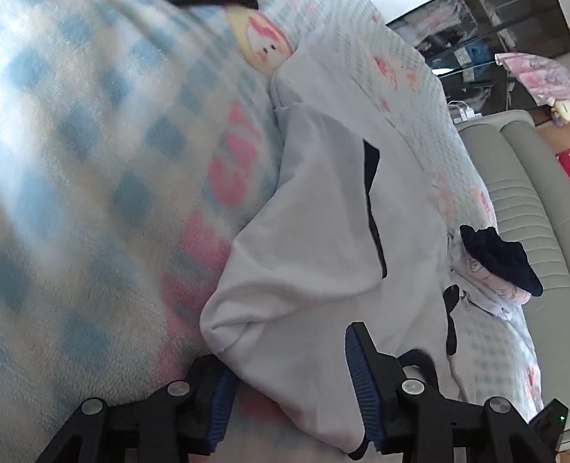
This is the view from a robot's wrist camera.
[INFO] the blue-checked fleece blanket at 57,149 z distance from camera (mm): 70
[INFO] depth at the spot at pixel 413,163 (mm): 499
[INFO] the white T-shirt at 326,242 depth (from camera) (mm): 155
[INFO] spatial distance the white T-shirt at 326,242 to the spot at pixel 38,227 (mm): 130
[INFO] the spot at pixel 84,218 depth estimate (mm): 77
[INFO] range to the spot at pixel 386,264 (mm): 220
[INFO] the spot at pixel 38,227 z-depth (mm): 64
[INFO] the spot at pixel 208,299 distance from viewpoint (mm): 110
